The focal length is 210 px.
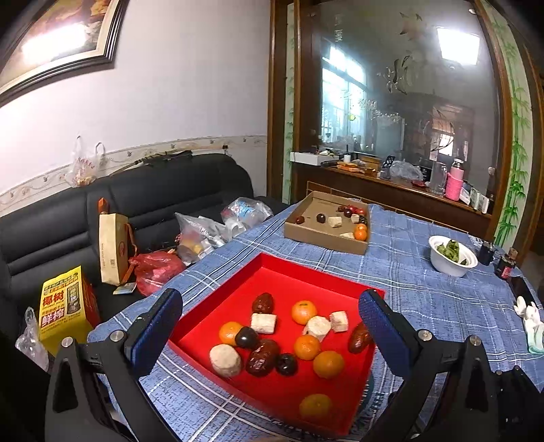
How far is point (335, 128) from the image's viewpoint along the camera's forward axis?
3.936 ft

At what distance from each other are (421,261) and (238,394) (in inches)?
19.08

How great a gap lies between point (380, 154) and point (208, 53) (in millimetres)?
1352

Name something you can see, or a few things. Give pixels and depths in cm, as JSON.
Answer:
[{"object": "brown cardboard tray", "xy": [320, 238], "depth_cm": 46.7}, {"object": "black sofa", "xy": [153, 194], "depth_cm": 97.4}, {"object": "red tray", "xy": [218, 308], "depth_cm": 29.9}]

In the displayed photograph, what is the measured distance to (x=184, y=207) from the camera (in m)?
1.09

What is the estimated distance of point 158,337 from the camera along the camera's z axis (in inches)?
2.87

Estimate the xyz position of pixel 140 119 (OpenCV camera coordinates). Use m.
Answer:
(-0.784, -0.658, 0.957)

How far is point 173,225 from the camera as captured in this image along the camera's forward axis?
101.5 centimetres

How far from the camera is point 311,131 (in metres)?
1.28

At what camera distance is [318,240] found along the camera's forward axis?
47.1cm

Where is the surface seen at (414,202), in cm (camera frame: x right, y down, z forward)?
(65.8, -12.2, 78.7)

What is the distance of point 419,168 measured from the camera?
36.81 inches

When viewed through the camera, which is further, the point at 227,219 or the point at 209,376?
the point at 227,219

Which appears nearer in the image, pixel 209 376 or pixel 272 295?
pixel 209 376

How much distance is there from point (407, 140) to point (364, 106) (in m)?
0.32

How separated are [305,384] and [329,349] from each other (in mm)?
62

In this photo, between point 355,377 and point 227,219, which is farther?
point 227,219

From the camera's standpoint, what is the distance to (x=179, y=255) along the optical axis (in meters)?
0.91
